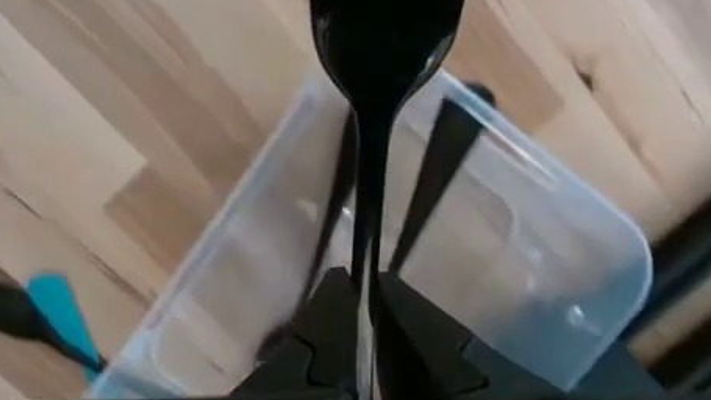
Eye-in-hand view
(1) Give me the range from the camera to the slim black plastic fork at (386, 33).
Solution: 9.0 centimetres
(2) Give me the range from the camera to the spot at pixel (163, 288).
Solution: 24.3 centimetres
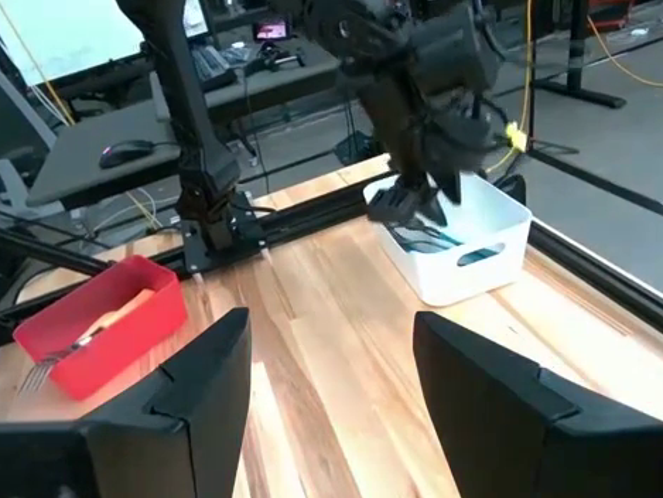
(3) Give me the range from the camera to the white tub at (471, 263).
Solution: 49.7 centimetres
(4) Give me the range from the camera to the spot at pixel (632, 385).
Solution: 41.3 centimetres
